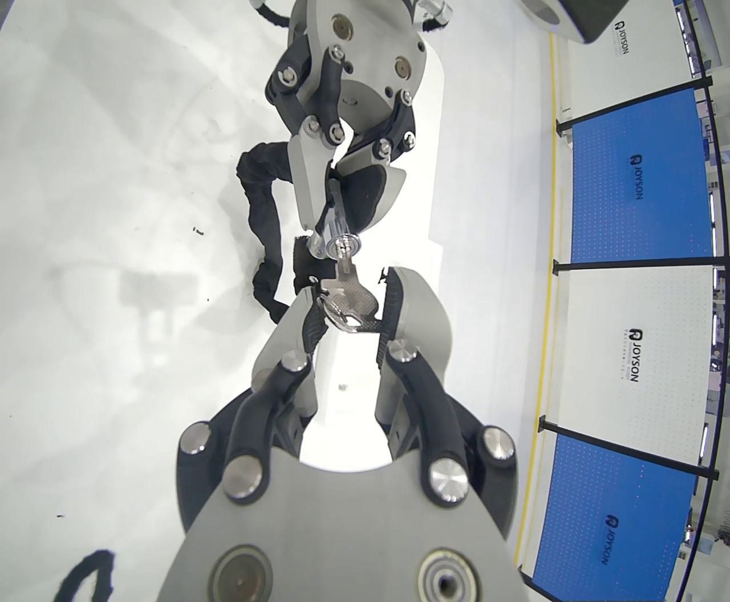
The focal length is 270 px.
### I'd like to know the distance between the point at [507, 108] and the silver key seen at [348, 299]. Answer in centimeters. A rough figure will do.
approx. 259 cm

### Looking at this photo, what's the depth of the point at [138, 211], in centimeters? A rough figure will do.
approx. 28 cm

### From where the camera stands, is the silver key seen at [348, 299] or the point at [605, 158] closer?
the silver key seen at [348, 299]

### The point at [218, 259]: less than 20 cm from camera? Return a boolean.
false

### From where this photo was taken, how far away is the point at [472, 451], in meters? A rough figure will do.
approx. 0.07 m

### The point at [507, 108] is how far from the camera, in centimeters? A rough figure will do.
approx. 199 cm

